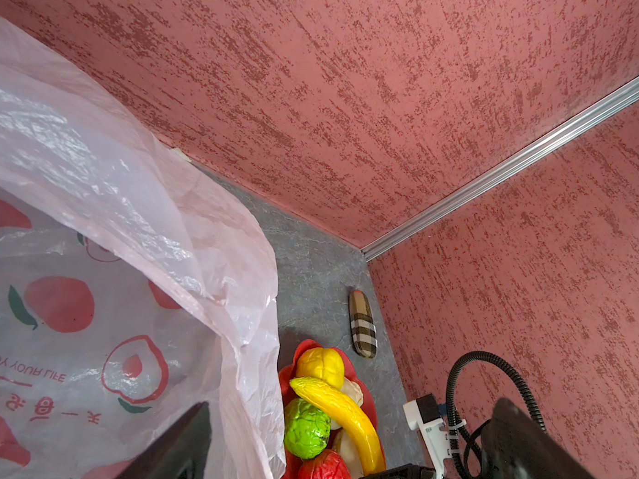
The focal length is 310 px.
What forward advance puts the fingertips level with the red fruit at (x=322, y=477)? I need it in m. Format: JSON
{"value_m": 0.160}
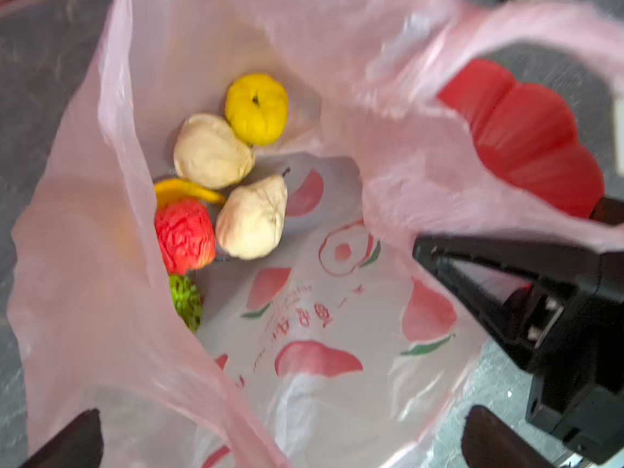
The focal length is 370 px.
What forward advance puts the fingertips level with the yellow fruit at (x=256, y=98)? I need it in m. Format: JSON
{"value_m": 0.347}
